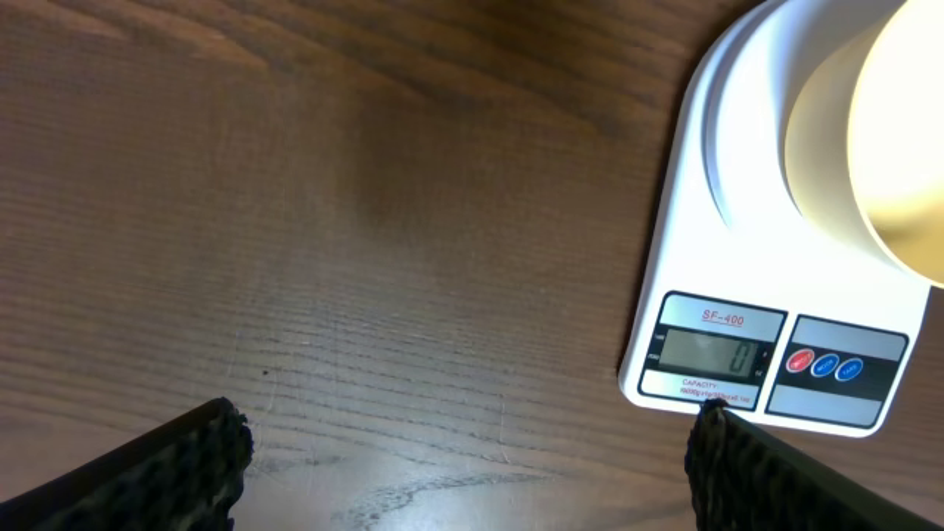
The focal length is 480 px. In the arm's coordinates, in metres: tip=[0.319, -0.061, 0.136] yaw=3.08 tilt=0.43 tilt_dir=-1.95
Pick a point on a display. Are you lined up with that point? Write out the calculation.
Display: at (716, 354)
Where the gripper would land: (431, 320)
Offset right in the picture ≈ 0.140 m
Offset up in the picture ≈ -0.015 m
Picture right, in the arm's axes = (cos(yaw), sin(yaw)) = (cos(3.08), sin(3.08)) = (-0.998, 0.062)
Picture up, in the arm's axes = (-sin(yaw), cos(yaw)) = (-0.062, -0.998)
Move = offset right · picture right + offset up · picture up = 0.140 · (-0.998, 0.062) + (-0.015) · (-0.062, -0.998) = (-0.139, 0.024) m
New position = tip + move = (0.319, -0.061) + (-0.139, 0.024) = (0.180, -0.037) m
Length of the move = √((-0.139)² + 0.024²) = 0.141 m
Lined up (within 0.02 m)? 0.141 ≥ 0.02, so no
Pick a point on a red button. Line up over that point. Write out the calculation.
Red button: at (801, 359)
Where the gripper would land: (431, 320)
Offset right in the picture ≈ 0.188 m
Offset up in the picture ≈ -0.018 m
Picture right, in the arm's axes = (cos(yaw), sin(yaw)) = (cos(3.08), sin(3.08)) = (-0.998, 0.062)
Picture up, in the arm's axes = (-sin(yaw), cos(yaw)) = (-0.062, -0.998)
Move = offset right · picture right + offset up · picture up = 0.188 · (-0.998, 0.062) + (-0.018) · (-0.062, -0.998) = (-0.187, 0.030) m
New position = tip + move = (0.319, -0.061) + (-0.187, 0.030) = (0.132, -0.031) m
Length of the move = √((-0.187)² + 0.030²) = 0.189 m
Lined up before the move (within 0.02 m)? 0.189 ≥ 0.02, so no
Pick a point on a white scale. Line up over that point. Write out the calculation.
White scale: at (778, 323)
Where the gripper would land: (431, 320)
Offset right in the picture ≈ 0.171 m
Offset up in the picture ≈ 0.001 m
Picture right, in the arm's axes = (cos(yaw), sin(yaw)) = (cos(3.08), sin(3.08)) = (-0.998, 0.062)
Picture up, in the arm's axes = (-sin(yaw), cos(yaw)) = (-0.062, -0.998)
Move = offset right · picture right + offset up · picture up = 0.171 · (-0.998, 0.062) + 0.001 · (-0.062, -0.998) = (-0.171, 0.010) m
New position = tip + move = (0.319, -0.061) + (-0.171, 0.010) = (0.148, -0.051) m
Length of the move = √((-0.171)² + 0.010²) = 0.171 m
Lined up before the move (within 0.02 m)? 0.171 ≥ 0.02, so no
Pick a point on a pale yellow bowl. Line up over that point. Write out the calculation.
Pale yellow bowl: at (847, 133)
Where the gripper would land: (431, 320)
Offset right in the picture ≈ 0.139 m
Offset up in the picture ≈ 0.079 m
Picture right, in the arm's axes = (cos(yaw), sin(yaw)) = (cos(3.08), sin(3.08)) = (-0.998, 0.062)
Picture up, in the arm's axes = (-sin(yaw), cos(yaw)) = (-0.062, -0.998)
Move = offset right · picture right + offset up · picture up = 0.139 · (-0.998, 0.062) + 0.079 · (-0.062, -0.998) = (-0.144, -0.070) m
New position = tip + move = (0.319, -0.061) + (-0.144, -0.070) = (0.175, -0.131) m
Length of the move = √((-0.144)² + (-0.070)²) = 0.160 m
Lined up before the move (within 0.02 m)? 0.160 ≥ 0.02, so no
